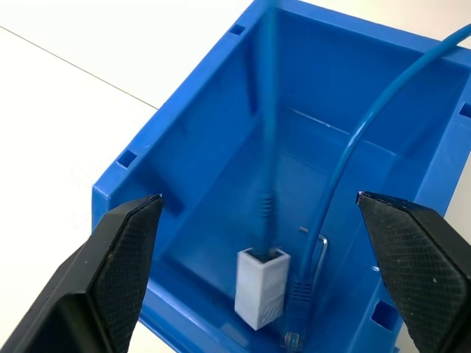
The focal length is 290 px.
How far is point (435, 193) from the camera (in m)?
0.109
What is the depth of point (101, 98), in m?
0.268
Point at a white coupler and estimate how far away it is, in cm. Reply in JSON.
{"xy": [261, 289], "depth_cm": 14.7}
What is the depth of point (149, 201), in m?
0.090
